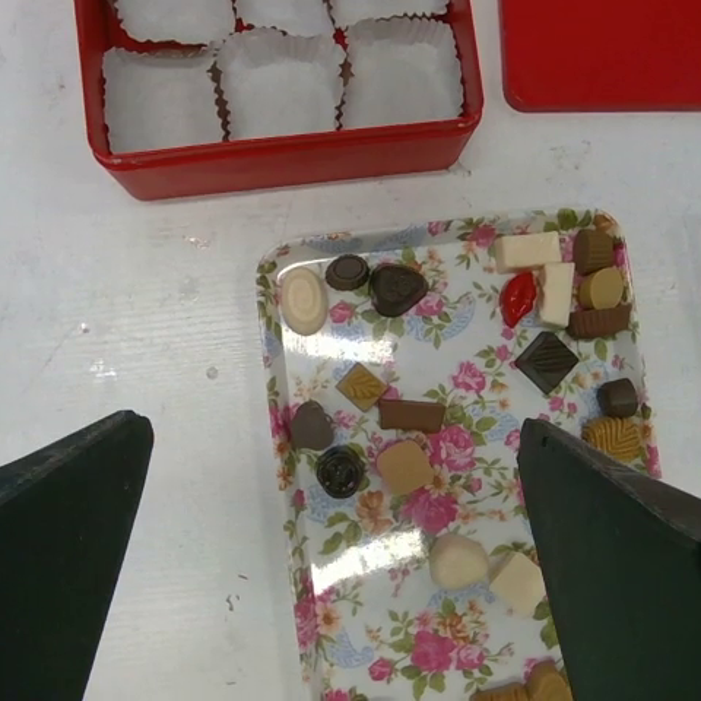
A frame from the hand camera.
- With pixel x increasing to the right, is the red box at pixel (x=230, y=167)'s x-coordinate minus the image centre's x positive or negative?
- negative
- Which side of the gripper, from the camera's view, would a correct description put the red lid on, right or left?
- right
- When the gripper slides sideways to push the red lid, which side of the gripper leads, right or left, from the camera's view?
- right
